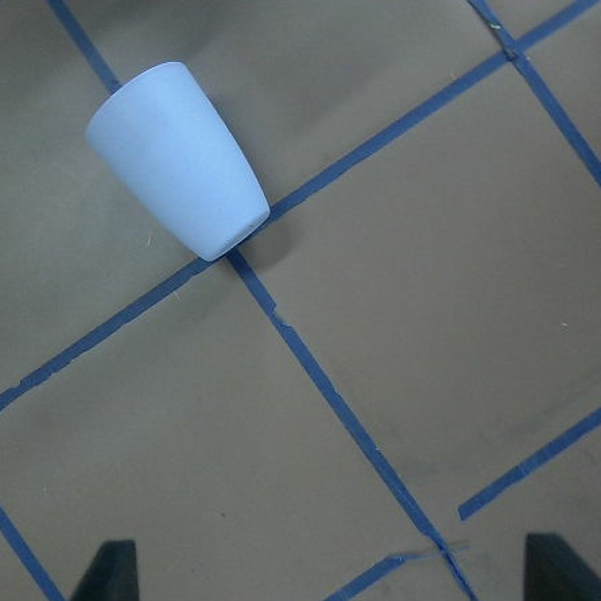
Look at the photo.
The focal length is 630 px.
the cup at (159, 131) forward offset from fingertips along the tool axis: 22 cm.
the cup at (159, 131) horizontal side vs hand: Left.
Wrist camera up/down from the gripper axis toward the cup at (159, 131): Up.
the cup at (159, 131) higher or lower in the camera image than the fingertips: Higher.
